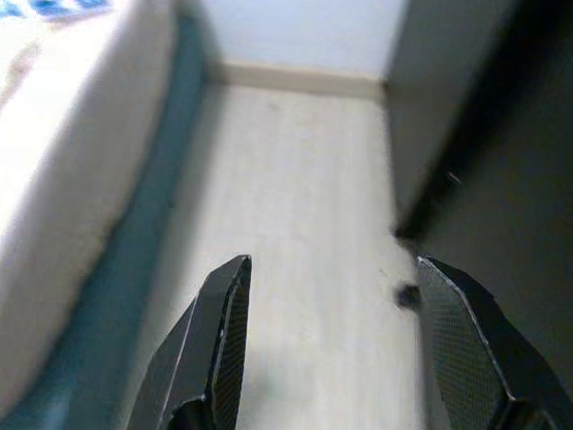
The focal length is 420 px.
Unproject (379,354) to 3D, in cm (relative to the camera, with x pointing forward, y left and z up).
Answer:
(75.1, -16.7, -24.9)

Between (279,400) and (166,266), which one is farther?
(166,266)

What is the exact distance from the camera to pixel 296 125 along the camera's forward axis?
103.8cm

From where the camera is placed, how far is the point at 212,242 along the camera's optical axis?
34.10 inches

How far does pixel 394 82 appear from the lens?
2.996 ft

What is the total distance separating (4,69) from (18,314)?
32.0 centimetres

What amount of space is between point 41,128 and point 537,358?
23.18 inches

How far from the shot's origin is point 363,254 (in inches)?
33.64

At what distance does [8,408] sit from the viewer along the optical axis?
504mm

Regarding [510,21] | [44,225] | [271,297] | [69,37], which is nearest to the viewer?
[510,21]

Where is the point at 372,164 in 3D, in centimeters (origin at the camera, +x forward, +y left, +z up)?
(97.6, -19.9, 11.5)

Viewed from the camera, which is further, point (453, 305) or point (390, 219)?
point (390, 219)

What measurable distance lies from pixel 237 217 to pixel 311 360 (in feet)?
1.073

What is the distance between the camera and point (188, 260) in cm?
84.4

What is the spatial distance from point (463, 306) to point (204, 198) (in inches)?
33.96

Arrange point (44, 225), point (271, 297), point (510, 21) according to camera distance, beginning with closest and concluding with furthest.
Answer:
point (510, 21)
point (44, 225)
point (271, 297)

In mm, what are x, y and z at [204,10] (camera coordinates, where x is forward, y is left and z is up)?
(960, 183, 459)

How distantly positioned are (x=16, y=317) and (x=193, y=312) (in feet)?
1.622

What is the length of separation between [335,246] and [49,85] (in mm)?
559

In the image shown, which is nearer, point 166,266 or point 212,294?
point 212,294

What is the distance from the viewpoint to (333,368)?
0.738 m

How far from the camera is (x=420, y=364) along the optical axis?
735 mm

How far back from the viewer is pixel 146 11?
0.720 meters
